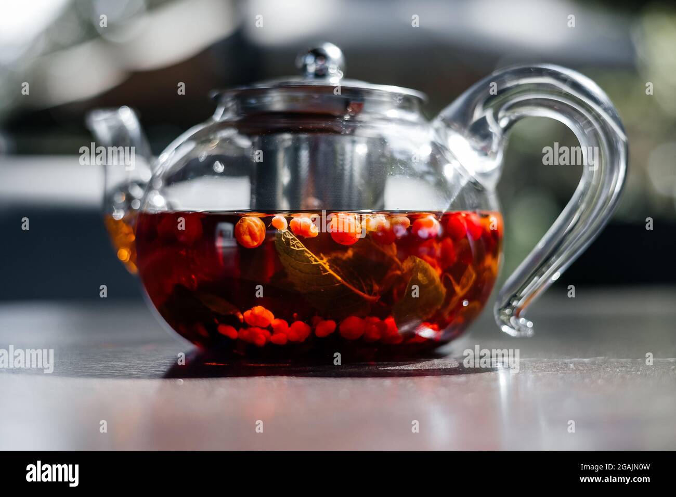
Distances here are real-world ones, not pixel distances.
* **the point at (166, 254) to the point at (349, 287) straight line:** 6.7 cm
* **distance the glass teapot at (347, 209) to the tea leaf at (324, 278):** 2.5 cm
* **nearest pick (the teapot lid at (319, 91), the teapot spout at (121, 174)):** The teapot lid
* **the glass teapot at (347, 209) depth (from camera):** 37.9 cm
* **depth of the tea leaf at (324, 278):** 37.4 cm
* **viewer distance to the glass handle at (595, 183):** 39.8 cm
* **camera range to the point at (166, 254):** 39.4 cm
